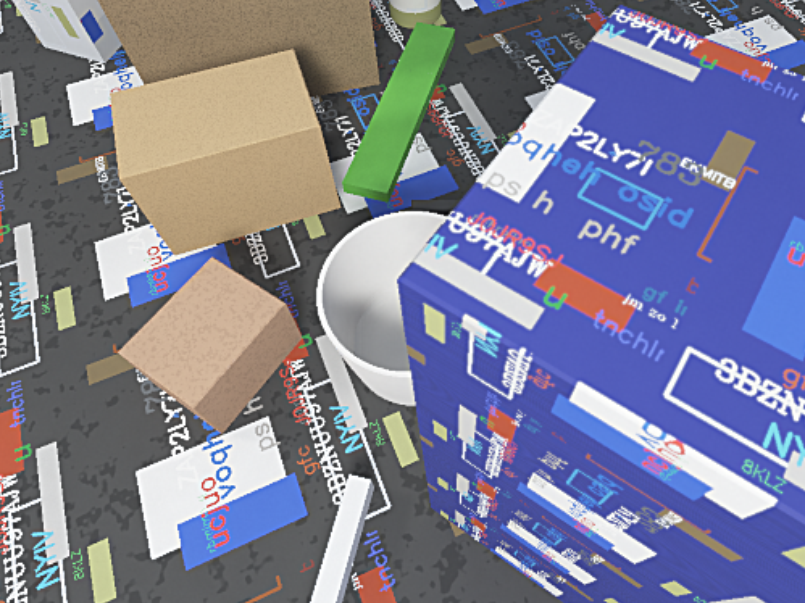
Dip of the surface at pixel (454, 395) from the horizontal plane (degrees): 90
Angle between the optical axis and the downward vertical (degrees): 27
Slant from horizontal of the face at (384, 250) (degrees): 83
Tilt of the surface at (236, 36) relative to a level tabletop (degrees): 90
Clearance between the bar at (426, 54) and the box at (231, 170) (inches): 0.2
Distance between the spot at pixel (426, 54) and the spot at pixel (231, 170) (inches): 7.8
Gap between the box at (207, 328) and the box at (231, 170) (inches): 1.6
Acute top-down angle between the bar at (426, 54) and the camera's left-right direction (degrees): 72
